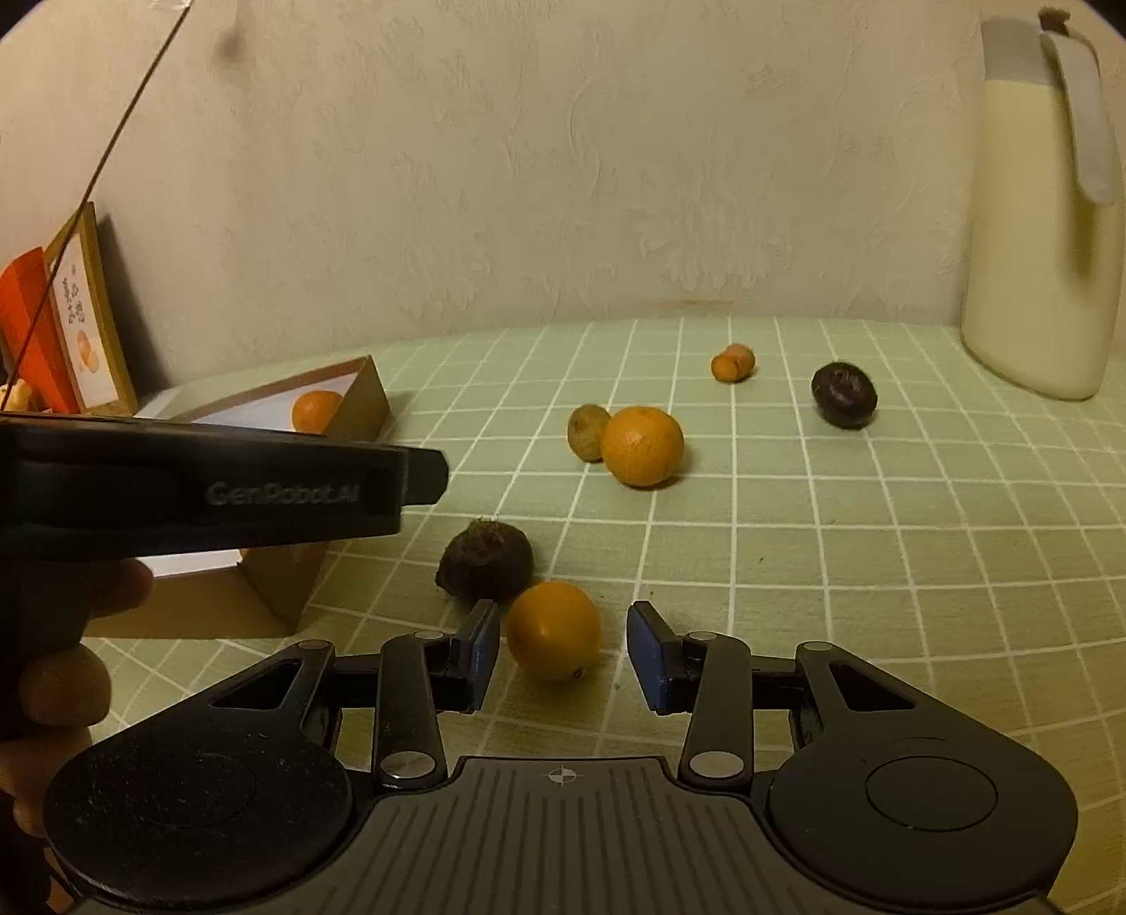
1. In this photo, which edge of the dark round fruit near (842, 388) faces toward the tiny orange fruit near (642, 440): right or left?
left
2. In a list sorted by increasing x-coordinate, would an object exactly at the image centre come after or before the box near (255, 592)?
after
